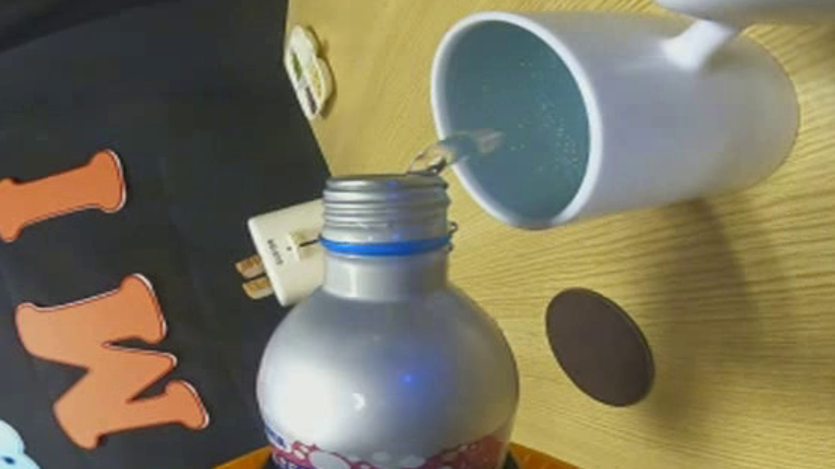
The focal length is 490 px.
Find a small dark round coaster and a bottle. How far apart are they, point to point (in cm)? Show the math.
Small dark round coaster: at (599, 346), depth ≈ 22.1 cm
Bottle: at (385, 383), depth ≈ 9.4 cm
Offset in the image plane ≈ 11.0 cm
Depth offset = 22.1 - 9.4 = 12.7 cm
Total distance = √(offset in the image plane² + depth offset²) = √(11.0² + 12.7²) = 16.8 cm
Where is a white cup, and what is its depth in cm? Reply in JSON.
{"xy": [639, 112], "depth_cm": 7.7}
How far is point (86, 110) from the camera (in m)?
0.626
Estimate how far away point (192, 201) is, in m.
0.688
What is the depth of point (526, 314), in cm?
28.1
